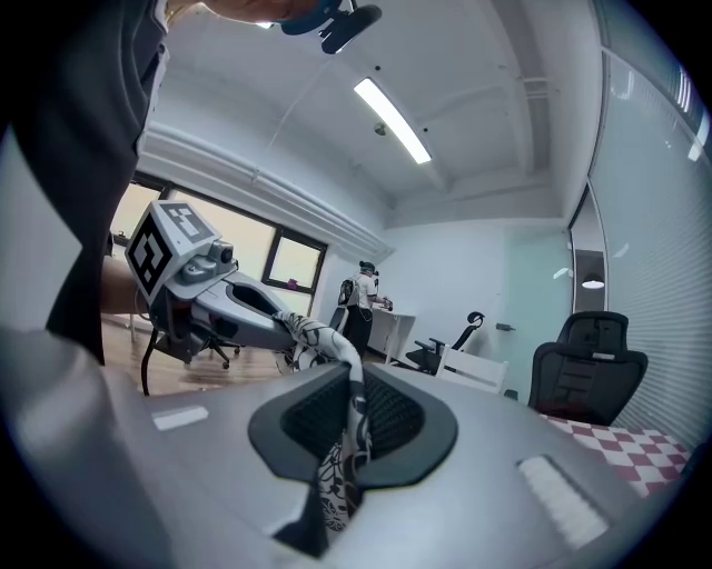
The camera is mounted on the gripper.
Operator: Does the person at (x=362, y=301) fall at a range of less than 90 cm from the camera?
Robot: no
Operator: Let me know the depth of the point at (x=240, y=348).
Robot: 187 cm
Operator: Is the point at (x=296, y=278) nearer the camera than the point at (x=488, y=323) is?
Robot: no
